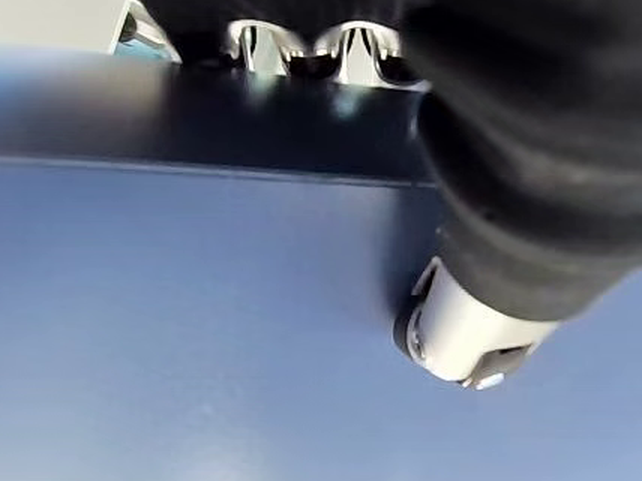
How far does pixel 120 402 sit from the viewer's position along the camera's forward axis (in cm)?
12.0

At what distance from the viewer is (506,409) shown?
134 millimetres

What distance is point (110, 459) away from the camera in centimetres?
13.4

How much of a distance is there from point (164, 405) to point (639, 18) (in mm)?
123

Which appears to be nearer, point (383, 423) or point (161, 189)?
point (161, 189)

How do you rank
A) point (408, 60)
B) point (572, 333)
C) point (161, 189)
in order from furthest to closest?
point (572, 333) > point (161, 189) > point (408, 60)

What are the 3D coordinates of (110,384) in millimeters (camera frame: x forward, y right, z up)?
(116, -50, -35)

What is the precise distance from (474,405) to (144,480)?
101 millimetres

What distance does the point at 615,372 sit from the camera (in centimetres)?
12.7

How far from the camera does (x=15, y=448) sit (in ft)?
0.42

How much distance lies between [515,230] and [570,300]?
0.069ft

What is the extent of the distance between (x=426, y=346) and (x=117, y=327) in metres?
0.07

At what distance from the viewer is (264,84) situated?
102mm

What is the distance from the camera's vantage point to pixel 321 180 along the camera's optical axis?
85 millimetres

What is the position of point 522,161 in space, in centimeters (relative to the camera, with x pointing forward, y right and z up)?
(5.5, 2.5, 1.0)

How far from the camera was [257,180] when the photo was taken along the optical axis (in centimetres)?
8.4

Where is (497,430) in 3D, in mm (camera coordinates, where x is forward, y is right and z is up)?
(142, 58, -63)

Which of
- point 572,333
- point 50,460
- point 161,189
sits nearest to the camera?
point 161,189

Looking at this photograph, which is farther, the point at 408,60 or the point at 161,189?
the point at 161,189

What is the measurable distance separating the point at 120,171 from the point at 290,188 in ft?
0.09

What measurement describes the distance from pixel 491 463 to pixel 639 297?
0.285 ft

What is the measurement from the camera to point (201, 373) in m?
0.11

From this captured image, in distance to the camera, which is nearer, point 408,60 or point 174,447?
point 408,60
